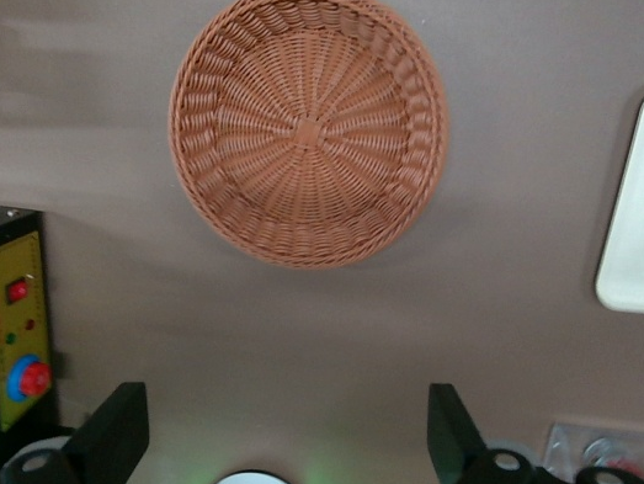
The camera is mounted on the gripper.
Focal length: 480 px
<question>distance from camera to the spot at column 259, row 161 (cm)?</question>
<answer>55.4 centimetres</answer>
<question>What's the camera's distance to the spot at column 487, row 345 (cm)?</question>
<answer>61.1 centimetres</answer>
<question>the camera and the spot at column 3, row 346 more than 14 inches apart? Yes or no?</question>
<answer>Yes</answer>
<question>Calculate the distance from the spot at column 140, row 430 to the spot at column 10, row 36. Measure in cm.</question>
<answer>57.8 centimetres</answer>
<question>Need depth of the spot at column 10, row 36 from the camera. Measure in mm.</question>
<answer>545 millimetres</answer>
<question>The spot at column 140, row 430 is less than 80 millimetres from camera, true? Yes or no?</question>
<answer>No</answer>
